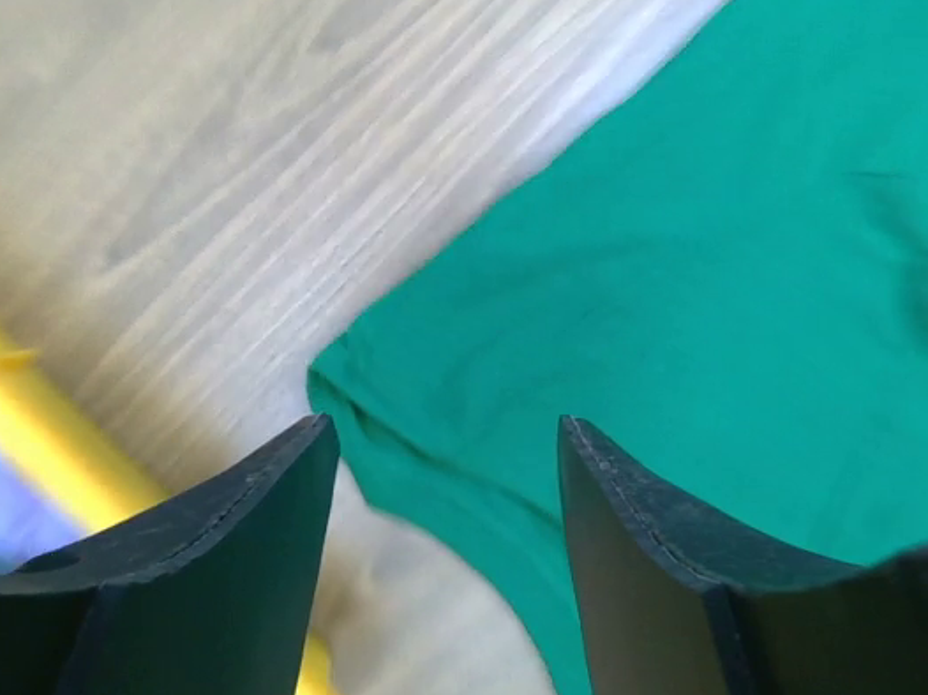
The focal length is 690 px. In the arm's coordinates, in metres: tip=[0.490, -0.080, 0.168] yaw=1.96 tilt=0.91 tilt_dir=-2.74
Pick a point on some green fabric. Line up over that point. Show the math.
Green fabric: pixel (768, 274)
Spot straight below the gripper: (462, 401)
Error right in the image ≈ 0.127 m
Error up in the image ≈ 0.052 m
Image right, in the arm's axes = (cos(yaw), sin(yaw)) = (cos(1.96), sin(1.96)) = (-0.379, 0.925)
Image up, in the arm's axes = (-sin(yaw), cos(yaw)) = (-0.925, -0.379)
Move = error right × image right + error up × image up = 0.127 × (-0.379, 0.925) + 0.052 × (-0.925, -0.379) = (-0.096, 0.098) m
New position = tip + move = (0.490, -0.080) + (-0.096, 0.098) = (0.394, 0.018) m
Distance to move = √((-0.096)² + 0.098²) = 0.137 m
Lined up already (within 0.02 m)? 0.137 ≥ 0.02, so no
